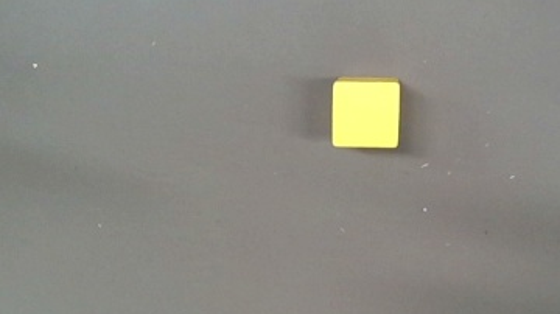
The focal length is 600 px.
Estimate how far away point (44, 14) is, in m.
0.50
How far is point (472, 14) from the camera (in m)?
0.48
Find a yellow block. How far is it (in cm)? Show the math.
Pixel: (364, 101)
Opposite edges: (367, 78), (367, 146)
Size in pixels = 146 - 78 = 68 px
Real size ≈ 5.2 cm
Distance = focal length * real size / size in pixels = 600 * 5.2 / 68 = 45.9 cm
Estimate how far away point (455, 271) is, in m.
0.53
